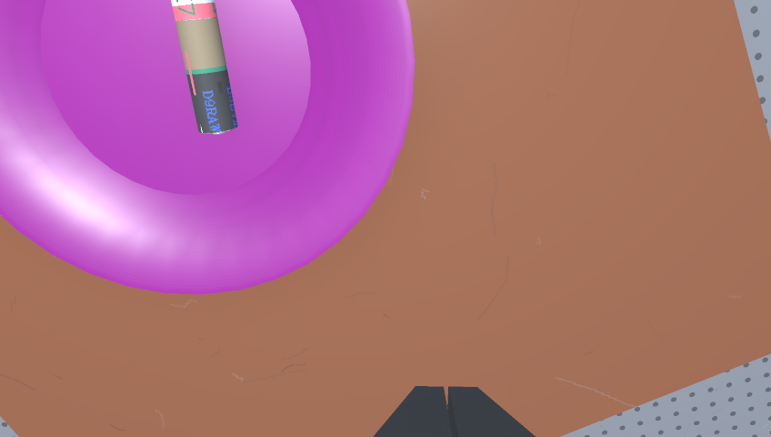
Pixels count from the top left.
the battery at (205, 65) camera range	7.7 inches
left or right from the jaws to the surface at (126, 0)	left
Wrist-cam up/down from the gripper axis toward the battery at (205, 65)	up
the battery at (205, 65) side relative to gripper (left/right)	left
